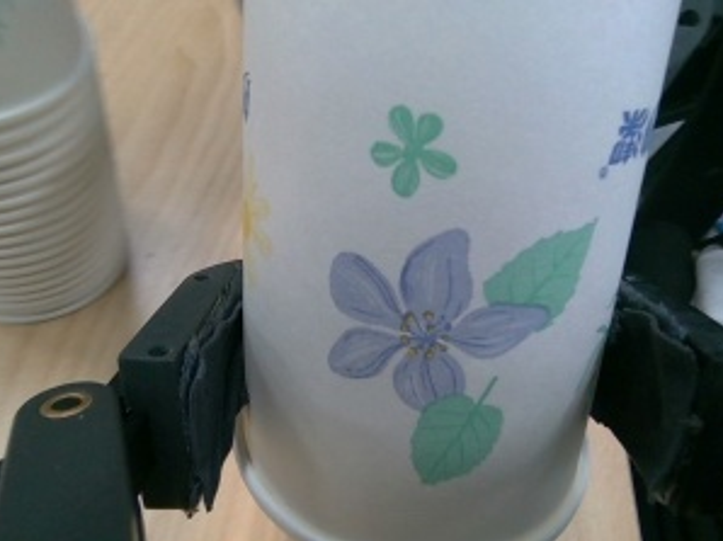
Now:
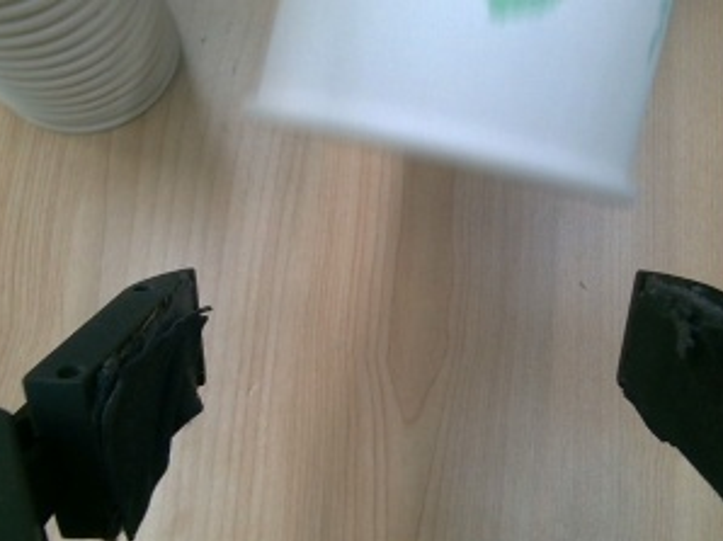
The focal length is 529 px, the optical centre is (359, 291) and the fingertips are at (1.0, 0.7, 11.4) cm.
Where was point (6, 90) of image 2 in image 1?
out of view
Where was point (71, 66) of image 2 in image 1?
[14, 261]
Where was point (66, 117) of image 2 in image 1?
out of view
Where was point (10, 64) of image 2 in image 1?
out of view
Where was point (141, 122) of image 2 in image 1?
[70, 320]
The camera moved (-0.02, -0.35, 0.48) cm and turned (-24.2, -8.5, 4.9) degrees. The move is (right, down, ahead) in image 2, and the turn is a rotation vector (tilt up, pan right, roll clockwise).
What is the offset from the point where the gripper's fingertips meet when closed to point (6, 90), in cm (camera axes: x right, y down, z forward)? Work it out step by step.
Same point in image 1: out of view, so can't triangulate
Depth by eye ≈ 17.3 cm
Right of the camera ≈ -11.7 cm
Down from the camera ≈ -6.6 cm
Offset = (right, down, depth) − fingertips = (-11.7, -6.6, 17.3) − (1.0, 0.7, 11.4) = (-12.7, -7.3, 5.9) cm
Would closing now pinch that exact spot? no
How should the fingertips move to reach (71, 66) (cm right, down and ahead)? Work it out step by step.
Same point in image 1: (14, 261)
Lens distortion: small
With the camera's turn undone = (14, 261) rotated by (24.2, 8.5, -4.9) degrees = (77, 59)
Disparity in y = 59 − 66 = -7 px, too small to triangulate
Depth by eye ≈ 16.3 cm
Right of the camera = (x − centre x) × depth / focal length = (71 − 359) × 16.3 / 529 = -8.9 cm
Down from the camera = (y − centre y) × depth / focal length = (66 − 291) × 16.3 / 529 = -6.9 cm
Offset = (right, down, depth) − fingertips = (-8.9, -6.9, 16.3) − (1.0, 0.7, 11.4) = (-9.9, -7.6, 4.9) cm
Would closing now pinch that exact spot? no
